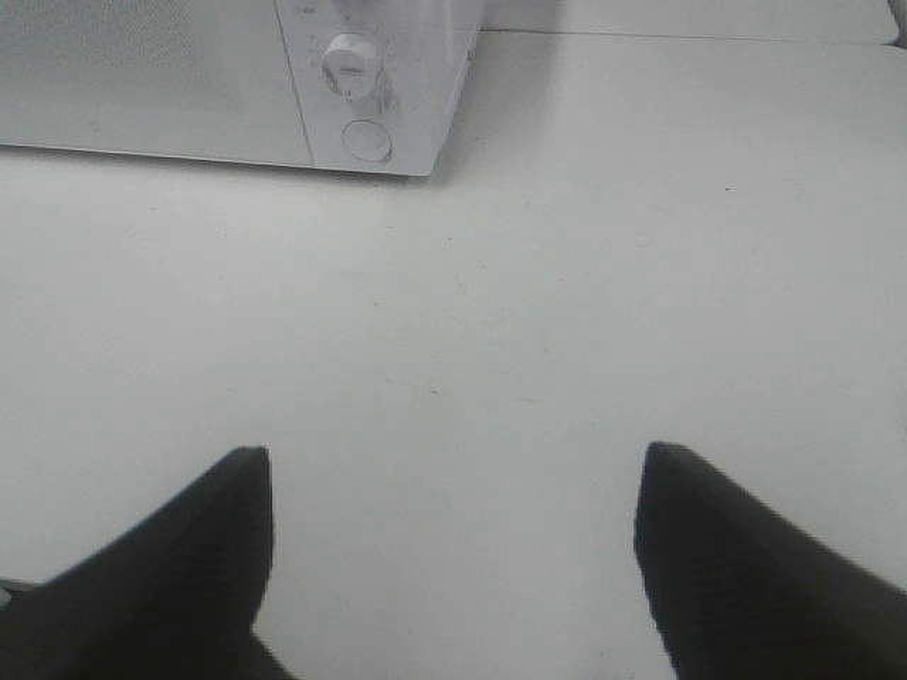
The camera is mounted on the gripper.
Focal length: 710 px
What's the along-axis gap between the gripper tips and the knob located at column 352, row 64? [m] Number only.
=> 0.378
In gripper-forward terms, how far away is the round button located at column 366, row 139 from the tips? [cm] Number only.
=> 42.5
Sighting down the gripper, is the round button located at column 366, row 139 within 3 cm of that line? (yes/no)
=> No
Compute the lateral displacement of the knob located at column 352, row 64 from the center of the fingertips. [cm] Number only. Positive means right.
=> -5.6
